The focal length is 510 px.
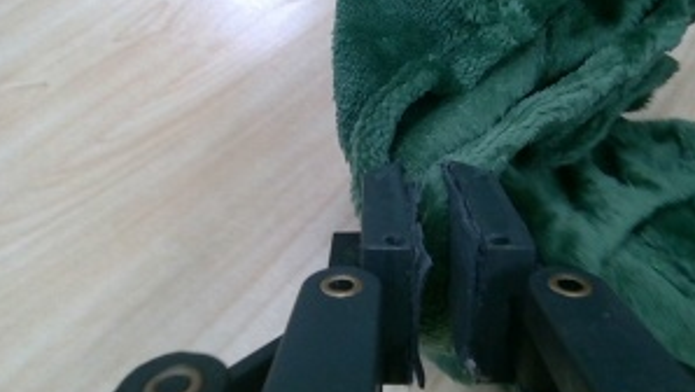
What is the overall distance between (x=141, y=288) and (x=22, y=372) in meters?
0.048

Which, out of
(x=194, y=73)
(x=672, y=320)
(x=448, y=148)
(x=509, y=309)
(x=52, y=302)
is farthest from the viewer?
(x=194, y=73)

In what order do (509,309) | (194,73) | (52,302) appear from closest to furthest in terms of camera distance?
(509,309)
(52,302)
(194,73)

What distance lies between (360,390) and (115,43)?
259 mm

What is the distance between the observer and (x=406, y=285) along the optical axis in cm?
7.8

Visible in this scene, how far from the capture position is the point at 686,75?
0.230 m

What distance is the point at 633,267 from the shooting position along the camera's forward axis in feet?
0.537

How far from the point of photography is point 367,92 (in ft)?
0.358

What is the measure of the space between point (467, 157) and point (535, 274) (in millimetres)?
33

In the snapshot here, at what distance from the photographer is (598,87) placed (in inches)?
4.75

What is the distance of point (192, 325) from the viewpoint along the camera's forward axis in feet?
0.629

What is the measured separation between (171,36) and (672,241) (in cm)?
24.4

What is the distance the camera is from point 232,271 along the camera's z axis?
0.658 ft

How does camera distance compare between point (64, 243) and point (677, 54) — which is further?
point (677, 54)

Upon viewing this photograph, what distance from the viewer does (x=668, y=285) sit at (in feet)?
0.532

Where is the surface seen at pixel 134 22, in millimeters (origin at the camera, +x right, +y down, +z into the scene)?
(-112, -92, 268)

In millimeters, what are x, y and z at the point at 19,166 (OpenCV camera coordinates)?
(-145, -13, 230)

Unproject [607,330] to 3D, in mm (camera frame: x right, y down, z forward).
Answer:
(32, 16, 61)

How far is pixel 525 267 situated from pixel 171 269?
161 mm

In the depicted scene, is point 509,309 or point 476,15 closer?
point 509,309

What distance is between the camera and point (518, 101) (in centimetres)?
11.6

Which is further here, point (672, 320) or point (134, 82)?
point (134, 82)

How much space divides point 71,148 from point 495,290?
0.218 m
